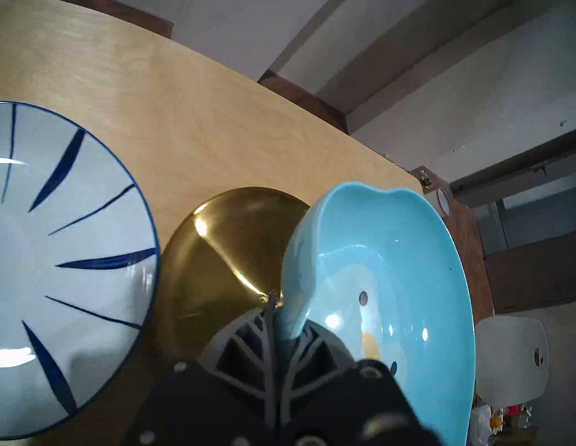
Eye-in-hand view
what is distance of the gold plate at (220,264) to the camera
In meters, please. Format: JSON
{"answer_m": 0.231}
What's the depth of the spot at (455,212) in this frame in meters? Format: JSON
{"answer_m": 3.030}
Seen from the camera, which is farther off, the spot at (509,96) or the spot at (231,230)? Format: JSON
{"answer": "spot at (509,96)"}
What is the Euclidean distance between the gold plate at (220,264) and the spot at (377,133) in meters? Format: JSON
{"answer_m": 2.015}
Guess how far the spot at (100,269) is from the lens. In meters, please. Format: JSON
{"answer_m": 0.170}
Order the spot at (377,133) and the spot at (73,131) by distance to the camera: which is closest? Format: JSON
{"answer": "spot at (73,131)"}
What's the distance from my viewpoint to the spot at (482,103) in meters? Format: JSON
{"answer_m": 1.680}
